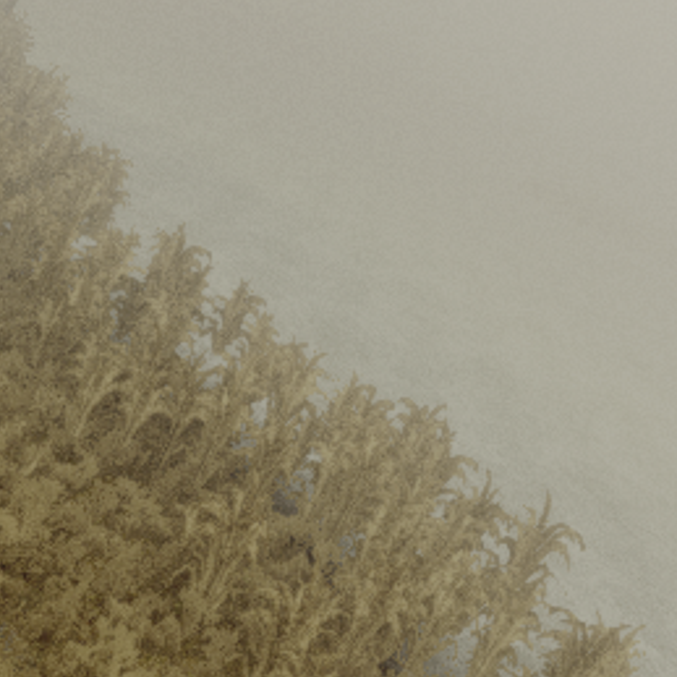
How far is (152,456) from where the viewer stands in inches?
488

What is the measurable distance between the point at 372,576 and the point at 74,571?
328 cm

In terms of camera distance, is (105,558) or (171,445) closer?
(105,558)

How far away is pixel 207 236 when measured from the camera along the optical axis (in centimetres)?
2296

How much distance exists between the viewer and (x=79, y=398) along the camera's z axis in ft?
38.7

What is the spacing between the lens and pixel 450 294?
29008 mm

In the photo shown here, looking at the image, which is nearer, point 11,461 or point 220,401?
point 11,461

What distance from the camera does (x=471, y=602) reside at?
11.2m

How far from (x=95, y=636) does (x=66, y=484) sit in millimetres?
2423

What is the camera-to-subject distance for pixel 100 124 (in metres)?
28.6

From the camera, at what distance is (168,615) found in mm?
9901

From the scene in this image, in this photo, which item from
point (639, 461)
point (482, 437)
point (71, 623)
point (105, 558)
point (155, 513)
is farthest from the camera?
point (639, 461)

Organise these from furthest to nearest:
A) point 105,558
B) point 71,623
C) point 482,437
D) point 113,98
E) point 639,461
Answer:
1. point 113,98
2. point 639,461
3. point 482,437
4. point 105,558
5. point 71,623

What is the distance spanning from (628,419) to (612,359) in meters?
6.70

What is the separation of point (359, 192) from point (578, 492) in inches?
941

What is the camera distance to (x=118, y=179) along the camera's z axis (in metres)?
19.6

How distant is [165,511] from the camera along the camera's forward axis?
11512 millimetres

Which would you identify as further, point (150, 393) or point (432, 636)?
point (150, 393)

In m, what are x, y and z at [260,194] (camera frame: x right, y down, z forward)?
(-2.63, -5.27, 29.59)

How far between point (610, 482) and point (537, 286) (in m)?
19.1
